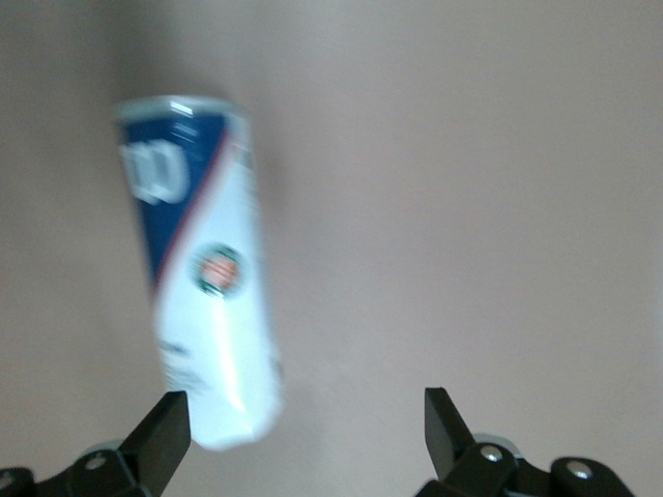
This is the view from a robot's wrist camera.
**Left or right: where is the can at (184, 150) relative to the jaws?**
left

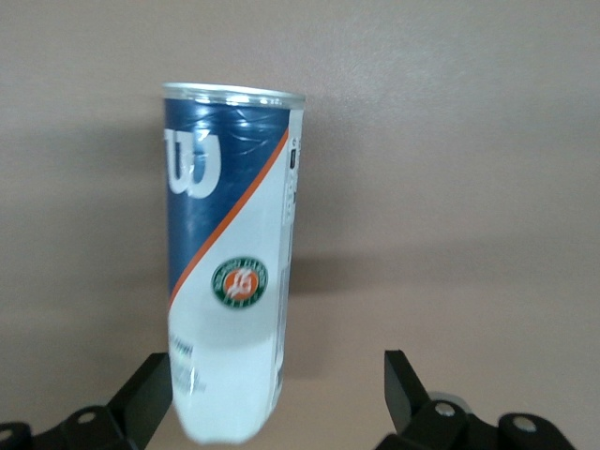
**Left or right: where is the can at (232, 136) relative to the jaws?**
left

